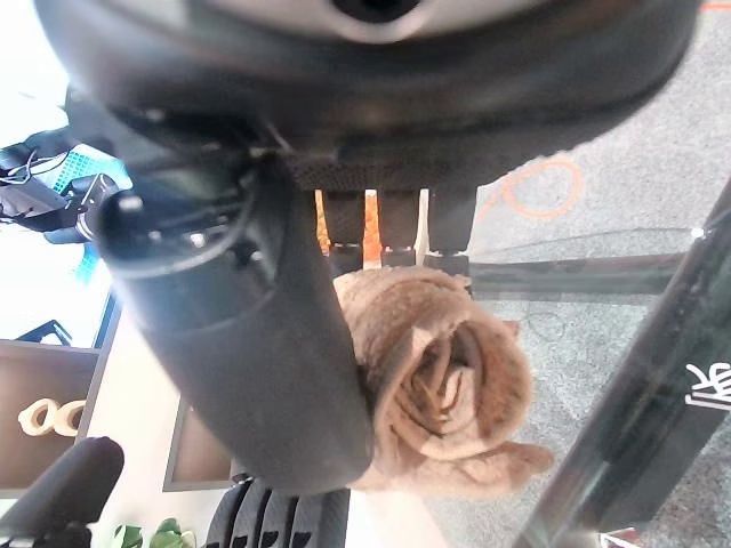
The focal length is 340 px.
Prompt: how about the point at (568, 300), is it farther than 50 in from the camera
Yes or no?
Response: No

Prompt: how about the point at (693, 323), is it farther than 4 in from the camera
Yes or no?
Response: Yes

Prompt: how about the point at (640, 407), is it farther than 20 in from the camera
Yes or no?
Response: No

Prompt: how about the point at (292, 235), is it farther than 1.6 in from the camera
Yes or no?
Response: Yes

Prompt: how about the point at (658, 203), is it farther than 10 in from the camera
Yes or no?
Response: Yes

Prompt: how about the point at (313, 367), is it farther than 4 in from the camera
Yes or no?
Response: No

